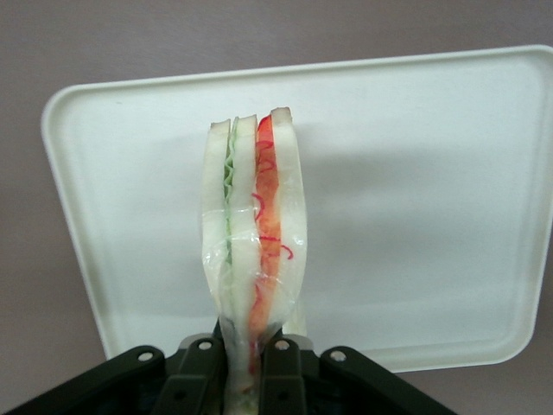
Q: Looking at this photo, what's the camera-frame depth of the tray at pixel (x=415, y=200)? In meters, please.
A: 0.268
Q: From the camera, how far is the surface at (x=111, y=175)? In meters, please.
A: 0.258
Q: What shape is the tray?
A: The tray is a rectangle with rounded corners.
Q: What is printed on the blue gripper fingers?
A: The gripper is black, not blue.
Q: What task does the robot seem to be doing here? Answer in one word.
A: Packing
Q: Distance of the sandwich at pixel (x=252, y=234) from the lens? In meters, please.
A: 0.148
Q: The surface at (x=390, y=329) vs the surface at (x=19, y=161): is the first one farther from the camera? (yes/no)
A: yes
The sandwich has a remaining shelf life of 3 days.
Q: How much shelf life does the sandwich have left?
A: 3 days
